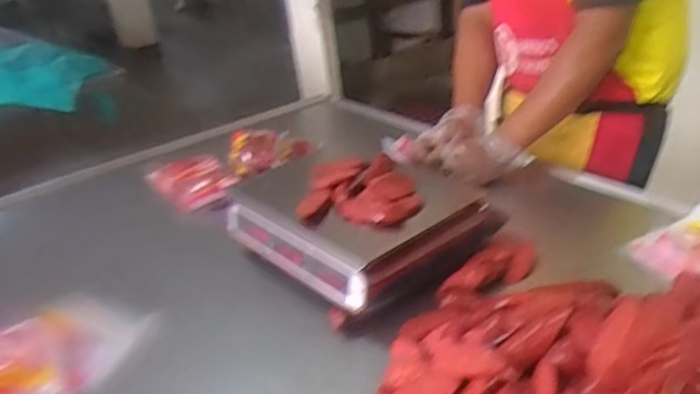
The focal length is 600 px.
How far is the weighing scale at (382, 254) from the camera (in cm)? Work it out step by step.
Edges: (226, 228), (504, 219)
Physical span ≈ 44.7 cm
Span in pixels = √((504 − 226)² + (228 − 219)²) = 278 px
Distance from the camera = focal length × physical span ÷ span in pixels = 600 × 44.7 ÷ 278 = 96.5 cm
